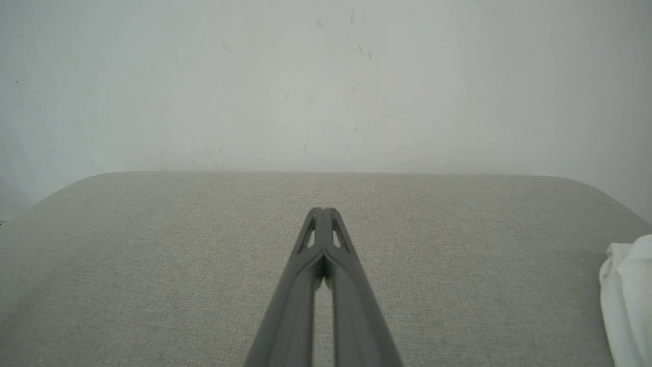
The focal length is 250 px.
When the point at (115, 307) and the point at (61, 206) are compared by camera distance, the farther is the point at (61, 206).
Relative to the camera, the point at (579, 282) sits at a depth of 23.4 cm.
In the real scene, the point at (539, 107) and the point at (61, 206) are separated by 92.9 cm, point to point.
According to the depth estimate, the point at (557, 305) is 21.6 cm from the camera.
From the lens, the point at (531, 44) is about 45.0 cm away.
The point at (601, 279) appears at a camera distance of 22.5 cm.
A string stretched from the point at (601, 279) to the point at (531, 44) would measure 43.3 cm.
